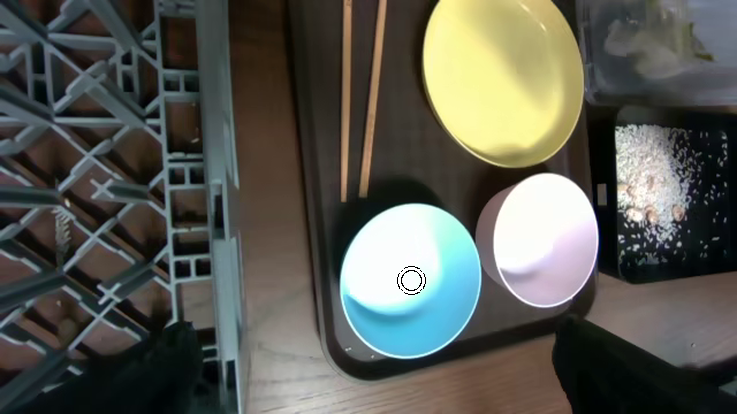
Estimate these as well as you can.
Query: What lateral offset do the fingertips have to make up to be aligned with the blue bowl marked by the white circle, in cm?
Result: 3.7cm right
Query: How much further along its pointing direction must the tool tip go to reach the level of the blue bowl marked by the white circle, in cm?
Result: ~20.1cm
